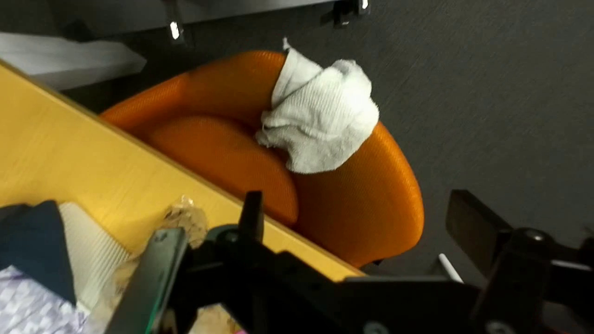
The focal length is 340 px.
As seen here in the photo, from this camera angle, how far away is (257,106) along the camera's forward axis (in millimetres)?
573

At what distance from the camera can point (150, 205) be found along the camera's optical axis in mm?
552

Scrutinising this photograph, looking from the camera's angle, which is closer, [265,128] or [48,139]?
[48,139]

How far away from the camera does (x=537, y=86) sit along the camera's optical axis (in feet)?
4.536

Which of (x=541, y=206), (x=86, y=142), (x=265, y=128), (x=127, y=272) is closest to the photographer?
(x=127, y=272)

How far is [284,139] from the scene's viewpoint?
0.601m

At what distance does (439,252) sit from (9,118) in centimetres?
159.1

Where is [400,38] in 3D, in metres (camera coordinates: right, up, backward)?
(0.375, 0.476, -1.249)

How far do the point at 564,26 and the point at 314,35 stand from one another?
981 mm

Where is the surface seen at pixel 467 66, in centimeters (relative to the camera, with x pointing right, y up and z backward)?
(65.1, 39.4, -131.6)

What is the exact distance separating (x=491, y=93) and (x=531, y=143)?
30.8 centimetres

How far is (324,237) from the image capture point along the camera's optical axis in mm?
773

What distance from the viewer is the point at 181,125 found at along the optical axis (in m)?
0.783

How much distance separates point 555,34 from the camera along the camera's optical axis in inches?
52.21

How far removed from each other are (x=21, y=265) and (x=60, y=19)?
31.4cm

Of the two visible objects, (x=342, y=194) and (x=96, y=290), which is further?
(x=342, y=194)

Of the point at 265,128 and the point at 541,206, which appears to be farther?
the point at 541,206

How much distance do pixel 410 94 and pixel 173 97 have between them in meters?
0.981

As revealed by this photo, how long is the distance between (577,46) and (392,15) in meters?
0.789

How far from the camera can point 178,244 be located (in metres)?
0.111

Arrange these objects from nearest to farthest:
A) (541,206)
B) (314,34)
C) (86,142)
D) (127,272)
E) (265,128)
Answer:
1. (127,272)
2. (86,142)
3. (265,128)
4. (314,34)
5. (541,206)

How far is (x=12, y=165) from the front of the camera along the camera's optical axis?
50.2 cm

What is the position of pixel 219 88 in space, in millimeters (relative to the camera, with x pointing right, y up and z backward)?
(-130, 131, -562)
